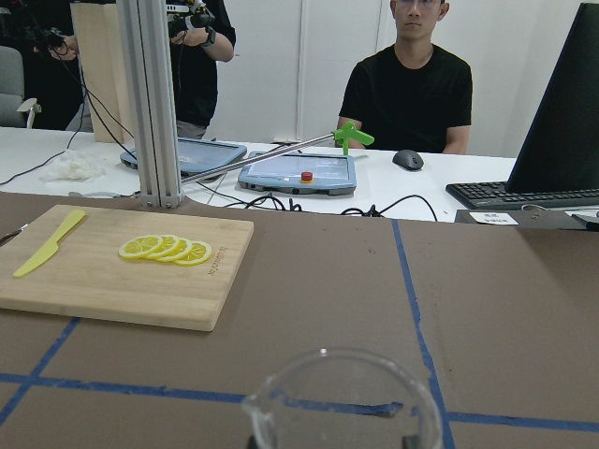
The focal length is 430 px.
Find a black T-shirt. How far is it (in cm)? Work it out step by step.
Location: (404, 107)
Endpoints: (344, 94), (471, 101)
Size in pixels = sqrt((471 - 344)^2 + (101 - 94)^2) = 127 px
Real size: about 46.6 cm
Depth = focal length * real size / size in pixels = 430 * 46.6 / 127 = 157.8 cm
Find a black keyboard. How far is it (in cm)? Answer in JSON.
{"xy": [477, 195], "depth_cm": 106.9}
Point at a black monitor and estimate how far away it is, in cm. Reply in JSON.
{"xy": [558, 158], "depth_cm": 76.3}
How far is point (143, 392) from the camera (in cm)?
41.4
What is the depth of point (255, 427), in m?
0.39
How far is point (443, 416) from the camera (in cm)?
40.4
